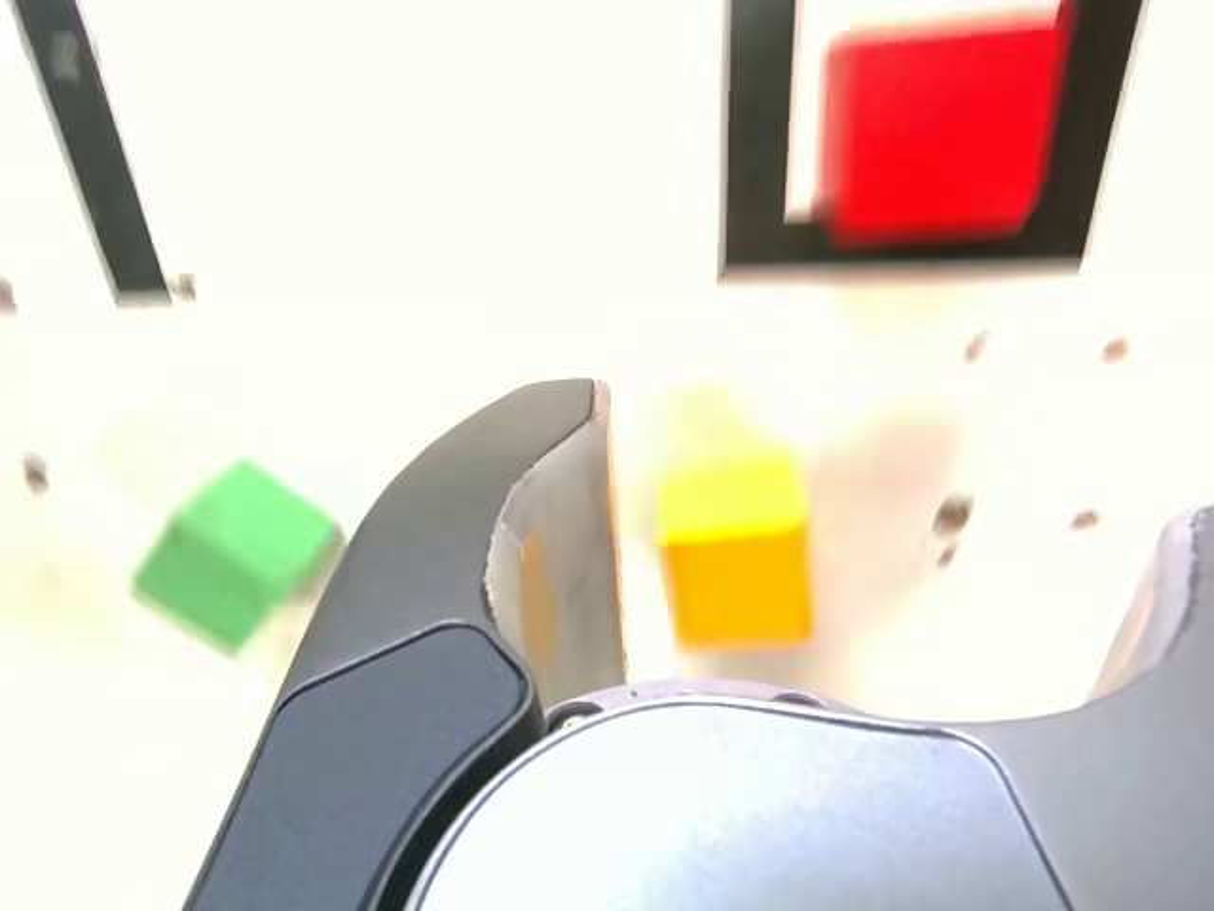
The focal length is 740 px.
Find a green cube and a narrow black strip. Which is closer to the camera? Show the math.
Green cube: at (247, 541), depth ≈ 22.8 cm
Narrow black strip: at (57, 42), depth ≈ 20.1 cm
Depths: 20.1 < 22.8
Closer to the camera: narrow black strip
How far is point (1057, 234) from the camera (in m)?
0.195
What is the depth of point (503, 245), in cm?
21.2
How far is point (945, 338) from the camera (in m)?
0.211
